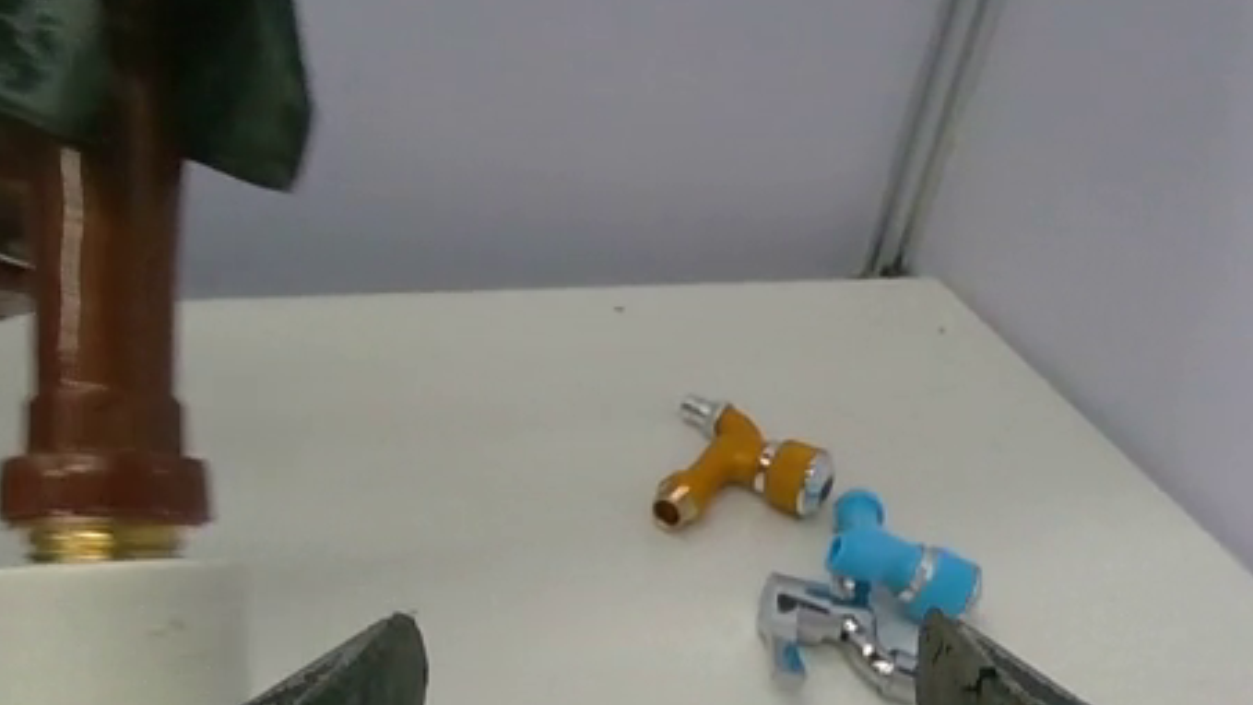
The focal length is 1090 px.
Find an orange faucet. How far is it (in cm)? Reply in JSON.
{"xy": [728, 474], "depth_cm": 59.9}
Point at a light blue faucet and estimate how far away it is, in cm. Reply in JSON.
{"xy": [900, 559], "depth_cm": 52.9}
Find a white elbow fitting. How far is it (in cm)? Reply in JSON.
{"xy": [95, 673], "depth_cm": 14.1}
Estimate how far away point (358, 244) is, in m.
0.758
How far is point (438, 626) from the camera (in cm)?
49.2
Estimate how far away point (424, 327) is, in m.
0.686
